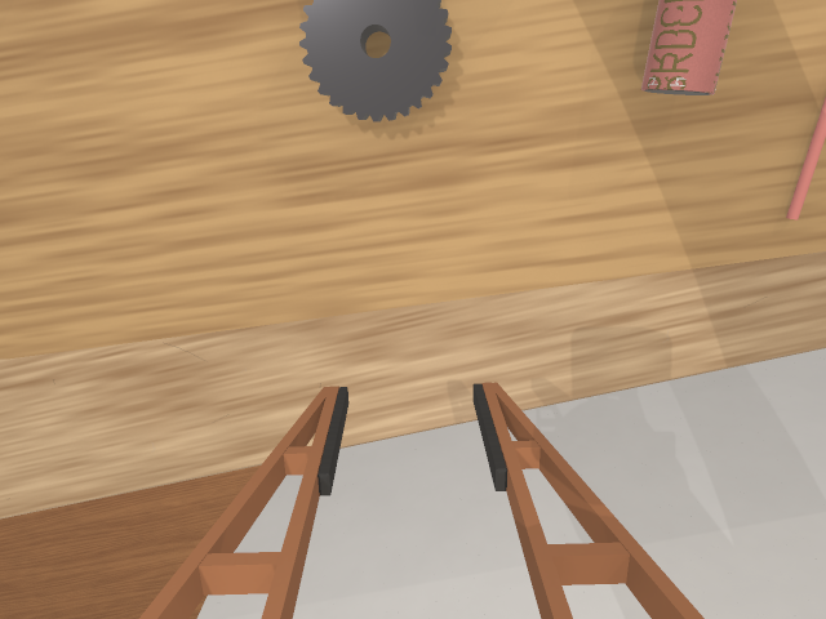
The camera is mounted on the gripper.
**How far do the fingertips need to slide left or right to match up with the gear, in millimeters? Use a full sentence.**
Centering the tool tip on the gear calls for a sideways translation of 8 millimetres left.

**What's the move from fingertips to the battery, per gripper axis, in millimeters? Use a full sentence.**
My fingers reach the battery once I move 99 millimetres right, 89 millimetres up and 90 millimetres forward.

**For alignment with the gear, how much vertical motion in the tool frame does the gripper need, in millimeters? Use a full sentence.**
Aligning the fingers with the gear, as seen in the wrist camera, takes a vertical move of 81 millimetres up.

